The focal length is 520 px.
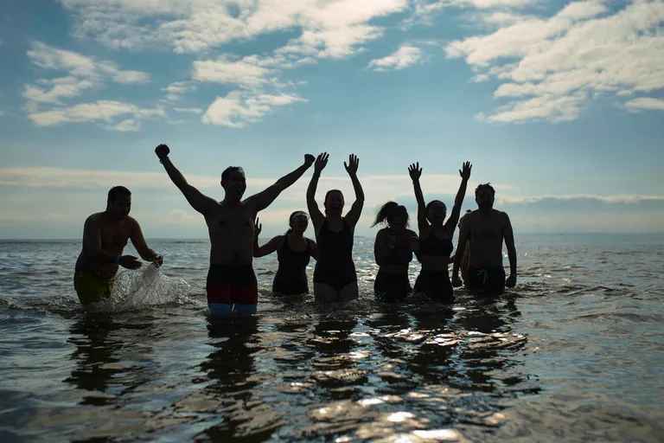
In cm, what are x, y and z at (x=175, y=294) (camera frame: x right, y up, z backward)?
(-318, -149, -1062)

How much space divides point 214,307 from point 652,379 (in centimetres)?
501

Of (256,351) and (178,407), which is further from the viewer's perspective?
(256,351)

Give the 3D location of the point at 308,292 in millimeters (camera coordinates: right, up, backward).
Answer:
(-492, -1457, -10766)

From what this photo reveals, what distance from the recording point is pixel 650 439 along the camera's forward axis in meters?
3.25

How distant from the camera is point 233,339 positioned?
618 centimetres

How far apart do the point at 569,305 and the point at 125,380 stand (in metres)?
7.54

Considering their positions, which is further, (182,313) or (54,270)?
(54,270)

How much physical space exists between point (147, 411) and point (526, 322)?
17.9 feet

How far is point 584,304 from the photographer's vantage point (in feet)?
30.6

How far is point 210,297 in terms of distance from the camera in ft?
22.9

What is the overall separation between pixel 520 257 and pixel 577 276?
619 inches

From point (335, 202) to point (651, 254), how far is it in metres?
26.4

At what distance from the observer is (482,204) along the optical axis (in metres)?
9.63

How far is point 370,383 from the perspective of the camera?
14.1ft

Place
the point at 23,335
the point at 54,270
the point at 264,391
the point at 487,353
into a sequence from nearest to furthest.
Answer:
the point at 264,391
the point at 487,353
the point at 23,335
the point at 54,270

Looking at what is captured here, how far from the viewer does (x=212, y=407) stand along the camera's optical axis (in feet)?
12.5

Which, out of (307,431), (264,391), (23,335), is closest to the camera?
(307,431)

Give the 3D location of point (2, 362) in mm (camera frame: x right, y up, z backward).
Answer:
(-3264, -1399, -5152)

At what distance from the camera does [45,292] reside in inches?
479

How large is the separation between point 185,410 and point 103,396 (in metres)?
0.79

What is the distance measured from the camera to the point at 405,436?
10.7 ft

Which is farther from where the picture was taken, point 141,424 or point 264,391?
point 264,391
